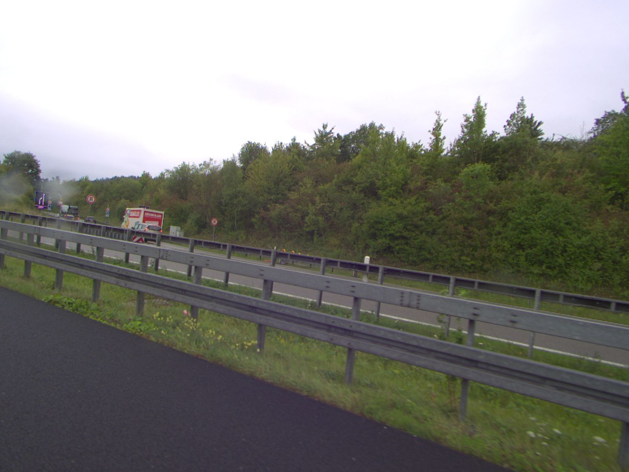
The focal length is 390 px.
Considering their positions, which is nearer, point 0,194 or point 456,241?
point 456,241

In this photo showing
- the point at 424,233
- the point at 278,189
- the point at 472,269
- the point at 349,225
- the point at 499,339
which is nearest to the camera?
the point at 499,339

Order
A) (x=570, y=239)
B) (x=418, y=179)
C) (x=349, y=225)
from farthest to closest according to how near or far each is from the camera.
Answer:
(x=349, y=225), (x=418, y=179), (x=570, y=239)

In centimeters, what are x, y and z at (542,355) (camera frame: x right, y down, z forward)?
(381, 193, 670)

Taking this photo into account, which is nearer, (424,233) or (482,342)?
(482,342)

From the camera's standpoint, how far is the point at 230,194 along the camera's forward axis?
140 feet

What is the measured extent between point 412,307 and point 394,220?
84.9 feet

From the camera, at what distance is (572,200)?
941 inches

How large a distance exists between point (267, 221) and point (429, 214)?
18.5 meters

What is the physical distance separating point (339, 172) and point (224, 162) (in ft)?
54.2

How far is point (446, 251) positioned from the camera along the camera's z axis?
26676mm

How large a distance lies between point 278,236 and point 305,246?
482 centimetres

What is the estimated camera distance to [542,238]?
23.9m

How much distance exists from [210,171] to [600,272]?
131 ft

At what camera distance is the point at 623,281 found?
2206cm

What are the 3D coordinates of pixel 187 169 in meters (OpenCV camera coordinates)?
(-24.35, -12.19, 73.31)

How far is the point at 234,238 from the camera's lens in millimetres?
42972

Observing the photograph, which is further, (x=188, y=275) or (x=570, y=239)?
(x=570, y=239)

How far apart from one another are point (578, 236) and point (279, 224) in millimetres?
24746

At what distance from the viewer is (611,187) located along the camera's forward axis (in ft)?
87.8

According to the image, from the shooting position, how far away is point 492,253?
25890 millimetres

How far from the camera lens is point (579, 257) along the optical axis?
2368 centimetres

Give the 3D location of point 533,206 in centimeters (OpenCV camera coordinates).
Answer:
(1346, -175, 2488)
